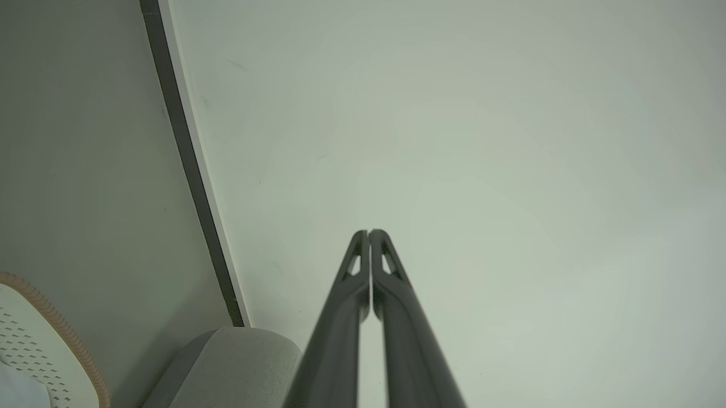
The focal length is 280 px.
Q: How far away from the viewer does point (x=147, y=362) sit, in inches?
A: 23.8 in from the camera.
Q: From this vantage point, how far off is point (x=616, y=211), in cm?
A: It's 74.5 cm away.
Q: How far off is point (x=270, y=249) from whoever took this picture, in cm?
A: Depth: 84.1 cm.
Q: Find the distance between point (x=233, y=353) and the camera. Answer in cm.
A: It's 66.5 cm away.
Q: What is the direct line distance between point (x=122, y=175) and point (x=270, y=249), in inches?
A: Best guess: 16.0 in.
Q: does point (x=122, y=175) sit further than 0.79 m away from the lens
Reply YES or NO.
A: NO
